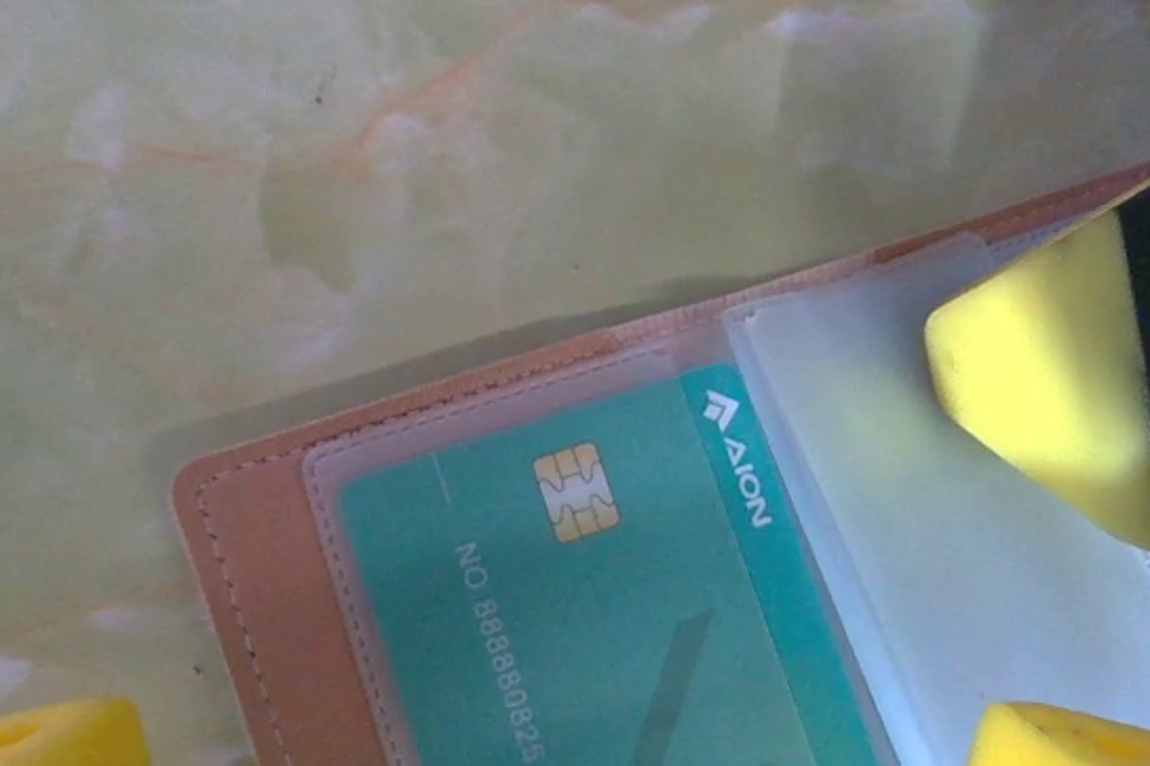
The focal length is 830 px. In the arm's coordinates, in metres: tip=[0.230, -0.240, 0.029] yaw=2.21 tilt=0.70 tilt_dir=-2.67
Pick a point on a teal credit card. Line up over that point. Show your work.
Teal credit card: at (638, 726)
Going straight down, the gripper lands at: (539, 676)
Error right in the image: about 0.014 m
Error up in the image: about -0.007 m
Image right, in the arm's axes = (cos(yaw), sin(yaw)) = (cos(2.21), sin(2.21)) = (-0.597, 0.803)
Image up, in the arm's axes = (-sin(yaw), cos(yaw)) = (-0.803, -0.597)
Move = error right * image right + error up * image up = 0.014 * (-0.597, 0.803) + (-0.007) * (-0.803, -0.597) = (-0.003, 0.015) m
Goal = tip + move = (0.230, -0.240) + (-0.003, 0.015) = (0.227, -0.225) m
Length of the move = sqrt((-0.003)^2 + 0.015^2) = 0.015 m
Lined up before moving (within 0.02 m)? 0.015 < 0.02, so yes
